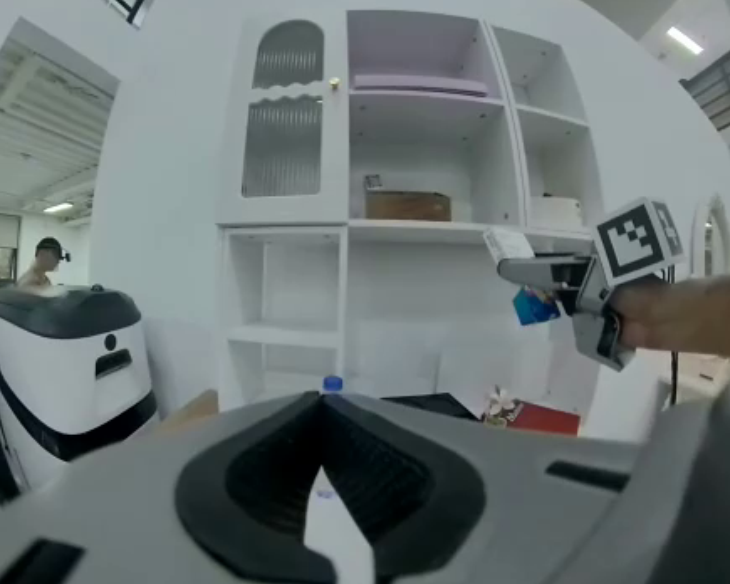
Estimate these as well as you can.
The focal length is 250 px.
- Figure out whether pixel (x=321, y=69) or pixel (x=302, y=403) is nearer the camera.
- That would be pixel (x=302, y=403).
- What's the depth of pixel (x=213, y=400) in this frame? In mm, please.
- Estimated at 758 mm.
- From the camera, how far is pixel (x=346, y=375)? In mm, please.
- Close to 803 mm.
- Is pixel (x=321, y=219) further back in the scene than pixel (x=490, y=318)?
- no
- How far is pixel (x=140, y=417) from where the picture was taken? In mm, please.
- 638 mm or so.
